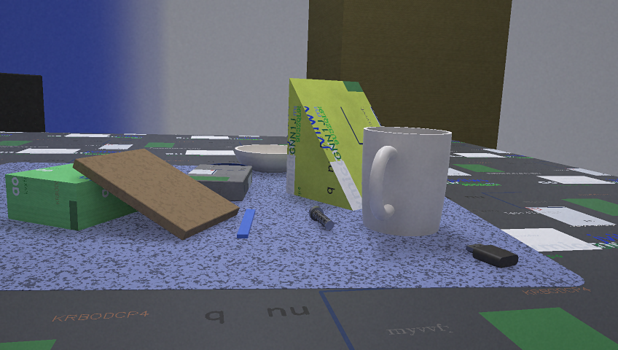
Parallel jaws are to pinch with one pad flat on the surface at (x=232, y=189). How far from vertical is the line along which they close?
Around 90°
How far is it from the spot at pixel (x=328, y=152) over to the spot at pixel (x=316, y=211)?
Around 0.09 m
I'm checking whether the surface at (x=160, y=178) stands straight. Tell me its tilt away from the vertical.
Around 66°
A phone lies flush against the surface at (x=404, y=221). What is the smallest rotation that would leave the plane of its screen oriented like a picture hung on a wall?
Around 5°
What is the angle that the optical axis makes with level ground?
Around 10°
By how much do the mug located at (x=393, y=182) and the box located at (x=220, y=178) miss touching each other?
Around 0.13 m
